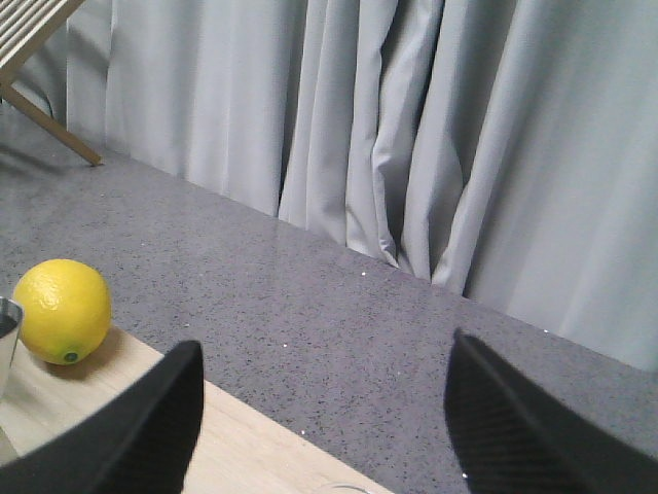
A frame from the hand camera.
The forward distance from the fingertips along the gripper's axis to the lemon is 221 millimeters.
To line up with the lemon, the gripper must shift left.
